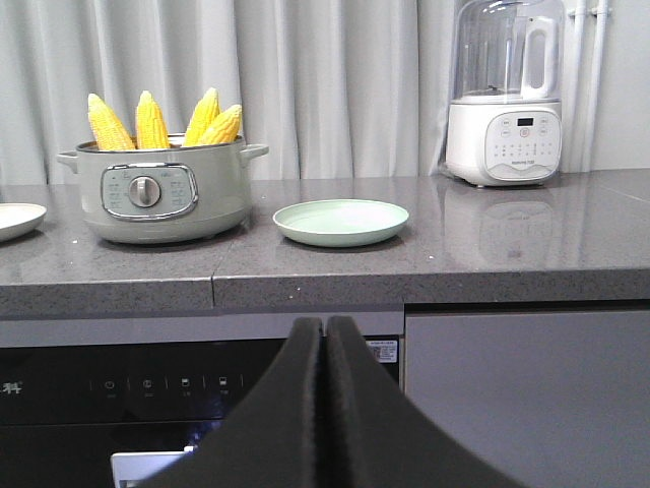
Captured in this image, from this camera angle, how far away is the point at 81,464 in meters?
0.667

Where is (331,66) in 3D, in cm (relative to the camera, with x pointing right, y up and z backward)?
(1.4, 36.2, -113.0)

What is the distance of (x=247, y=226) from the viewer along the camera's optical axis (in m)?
0.796

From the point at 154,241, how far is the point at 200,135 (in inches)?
8.05

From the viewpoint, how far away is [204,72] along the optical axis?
113.7 cm

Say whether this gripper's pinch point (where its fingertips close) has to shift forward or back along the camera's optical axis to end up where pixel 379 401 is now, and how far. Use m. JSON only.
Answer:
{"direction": "back", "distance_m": 0.040}

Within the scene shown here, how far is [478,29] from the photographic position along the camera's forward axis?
3.450 feet

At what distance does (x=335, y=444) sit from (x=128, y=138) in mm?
765

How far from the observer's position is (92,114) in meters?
0.761

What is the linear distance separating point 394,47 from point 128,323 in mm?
826

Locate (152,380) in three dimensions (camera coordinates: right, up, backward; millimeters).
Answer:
(-216, -191, -635)

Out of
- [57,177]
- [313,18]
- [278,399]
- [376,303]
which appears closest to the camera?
[278,399]

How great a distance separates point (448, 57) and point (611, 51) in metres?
0.364

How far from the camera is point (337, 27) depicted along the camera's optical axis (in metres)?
1.100

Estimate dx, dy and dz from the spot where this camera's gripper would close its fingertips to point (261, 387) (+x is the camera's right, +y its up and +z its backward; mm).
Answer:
(-11, 3, 35)

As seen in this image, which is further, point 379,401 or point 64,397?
point 64,397

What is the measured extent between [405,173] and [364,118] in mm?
163

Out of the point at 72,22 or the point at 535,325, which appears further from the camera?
the point at 72,22

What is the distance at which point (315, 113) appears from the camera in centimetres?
117.8

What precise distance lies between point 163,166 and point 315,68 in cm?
60.0

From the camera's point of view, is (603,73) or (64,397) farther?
(603,73)

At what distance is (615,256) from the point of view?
2.041 feet

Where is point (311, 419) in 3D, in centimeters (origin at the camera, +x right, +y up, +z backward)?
(-0.2, -2.9, -7.7)

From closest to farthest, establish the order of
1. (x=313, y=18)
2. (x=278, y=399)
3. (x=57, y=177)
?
(x=278, y=399) < (x=313, y=18) < (x=57, y=177)

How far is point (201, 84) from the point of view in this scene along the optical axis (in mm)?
1151

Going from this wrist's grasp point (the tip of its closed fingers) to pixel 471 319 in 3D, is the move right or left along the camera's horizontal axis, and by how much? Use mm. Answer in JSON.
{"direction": "right", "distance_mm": 177}

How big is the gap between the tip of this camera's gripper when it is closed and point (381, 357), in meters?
0.532
